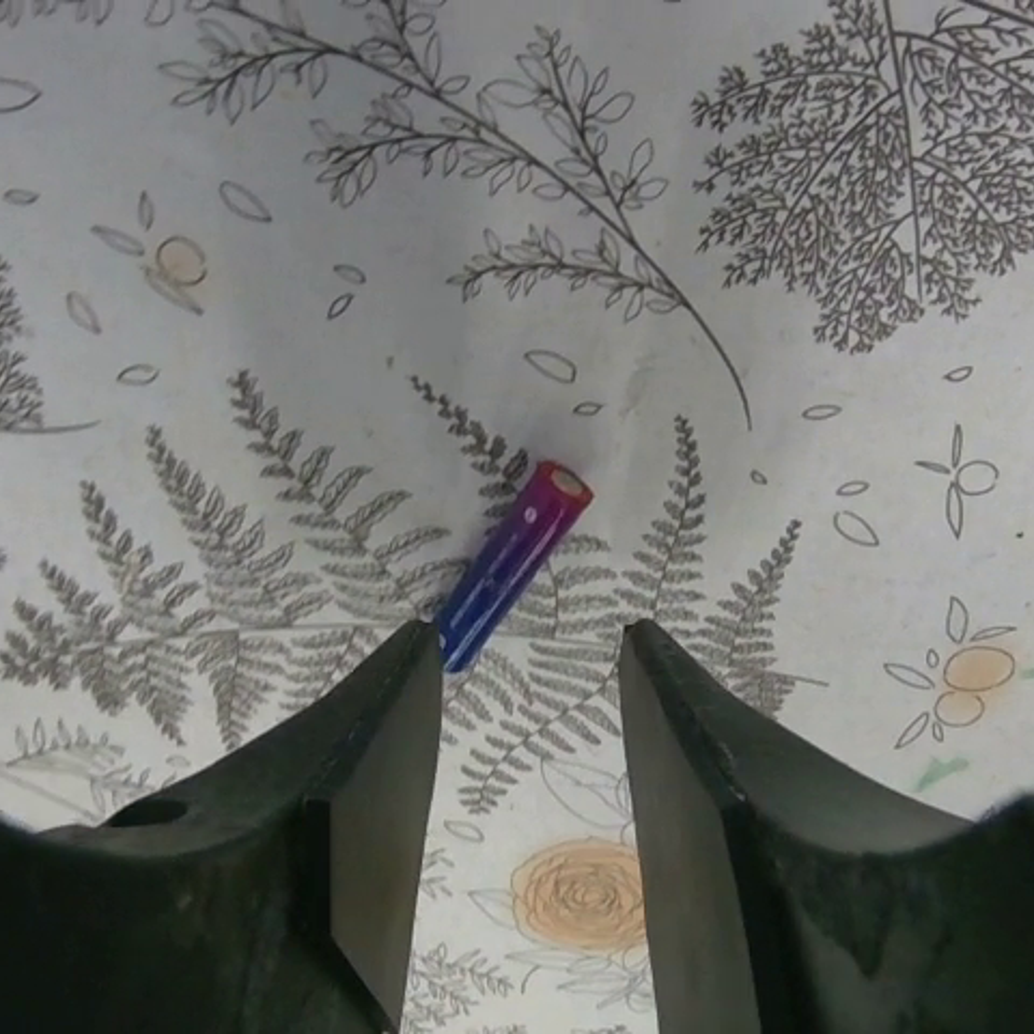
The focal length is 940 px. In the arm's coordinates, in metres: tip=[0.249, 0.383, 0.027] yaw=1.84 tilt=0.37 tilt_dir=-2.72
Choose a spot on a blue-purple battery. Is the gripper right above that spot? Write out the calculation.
Blue-purple battery: at (554, 496)
Spot straight below the gripper: (535, 587)
Gap right in the image ≈ 0.003 m
Gap up in the image ≈ 0.018 m
Image right, in the arm's axes = (cos(yaw), sin(yaw)) = (cos(1.84), sin(1.84)) = (-0.266, 0.964)
Image up, in the arm's axes = (-sin(yaw), cos(yaw)) = (-0.964, -0.266)
Move = gap right * image right + gap up * image up = 0.003 * (-0.266, 0.964) + 0.018 * (-0.964, -0.266) = (-0.018, -0.002) m
Goal = tip + move = (0.249, 0.383) + (-0.018, -0.002) = (0.231, 0.381) m
Distance to move = sqrt((-0.018)^2 + (-0.002)^2) = 0.018 m
Lined up (within 0.02 m)? 0.018 < 0.02, so yes
